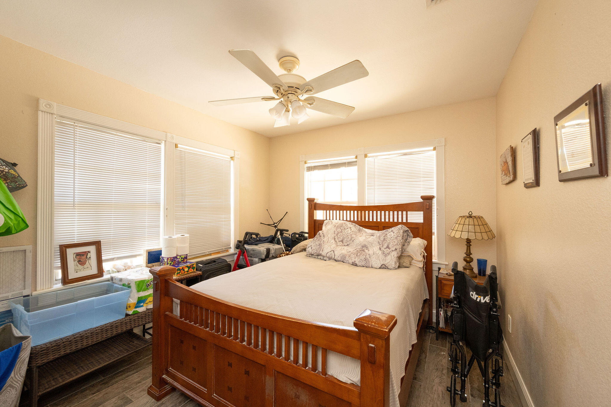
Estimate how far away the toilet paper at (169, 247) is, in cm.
231.7
